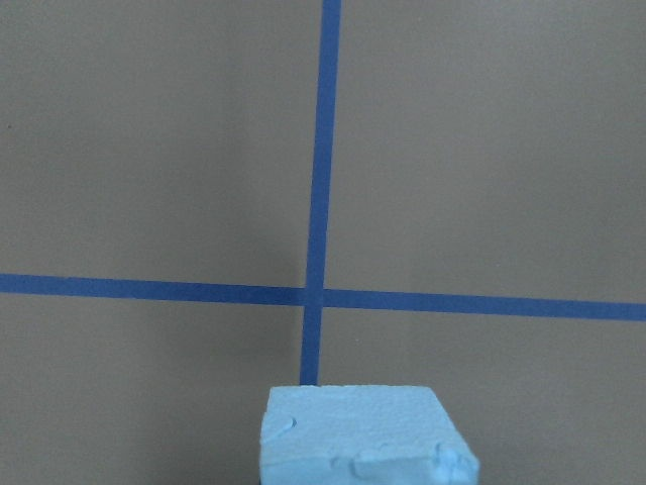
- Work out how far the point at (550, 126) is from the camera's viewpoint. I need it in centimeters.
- It's roughly 26.1cm from the lens.
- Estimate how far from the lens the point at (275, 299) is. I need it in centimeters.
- Its depth is about 25.5cm.
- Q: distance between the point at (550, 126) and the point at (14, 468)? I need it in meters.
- 0.346m or so.
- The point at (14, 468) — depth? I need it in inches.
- Looks like 9.8in.
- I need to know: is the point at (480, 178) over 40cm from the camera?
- Nope
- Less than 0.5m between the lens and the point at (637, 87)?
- Yep
